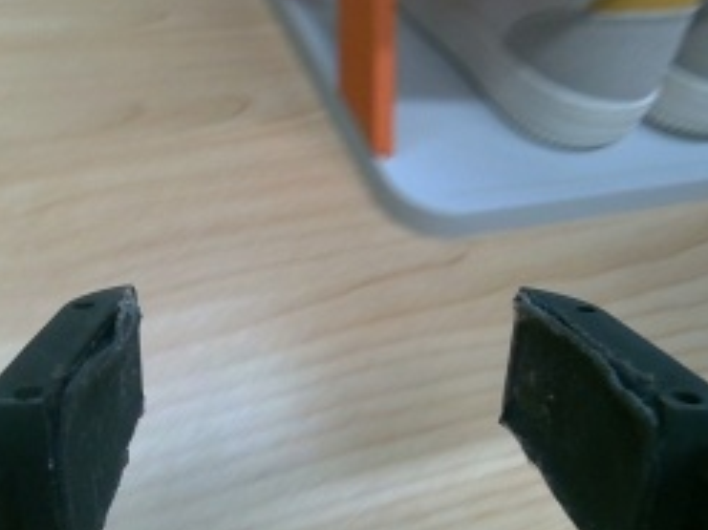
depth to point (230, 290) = 18.9 cm
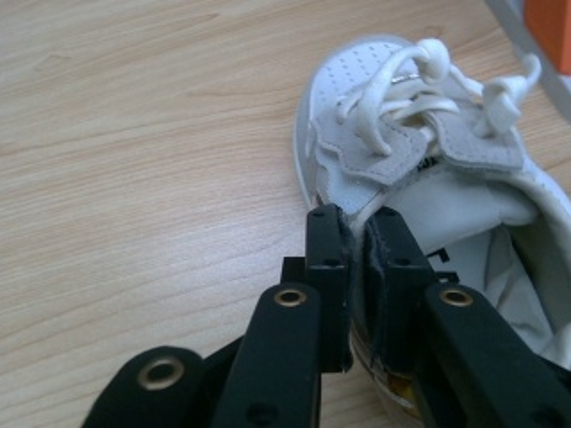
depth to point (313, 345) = 6.0 cm
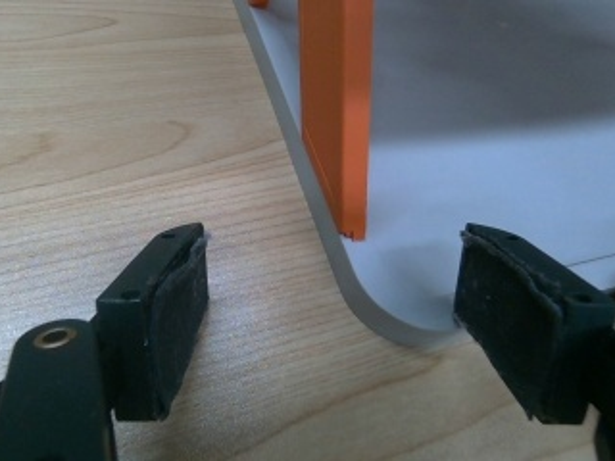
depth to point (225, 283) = 11.1 cm
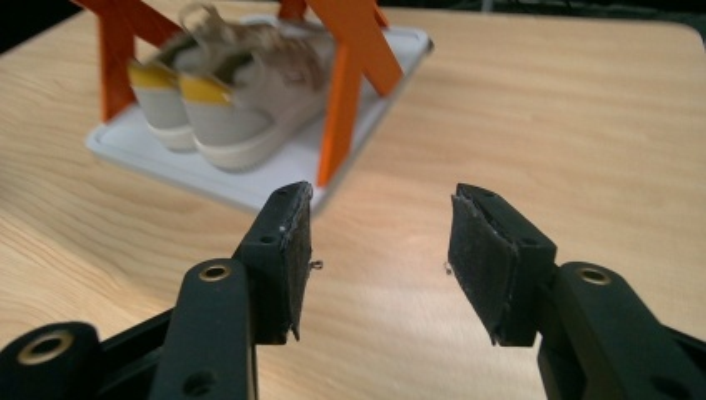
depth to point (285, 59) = 25.6 cm
